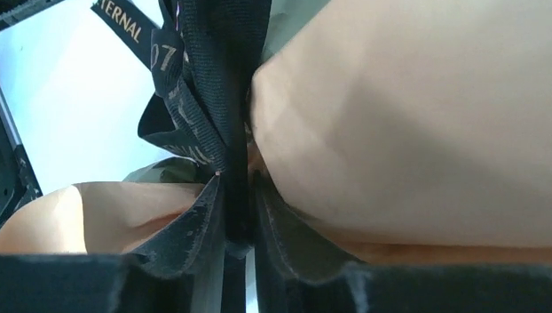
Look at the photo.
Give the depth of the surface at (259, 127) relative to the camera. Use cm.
12.4
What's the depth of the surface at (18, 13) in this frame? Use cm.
8.2
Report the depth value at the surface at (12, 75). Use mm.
330
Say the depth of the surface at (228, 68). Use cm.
11.8
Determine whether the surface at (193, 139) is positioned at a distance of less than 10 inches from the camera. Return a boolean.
true
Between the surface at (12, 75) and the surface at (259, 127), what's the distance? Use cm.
32.1
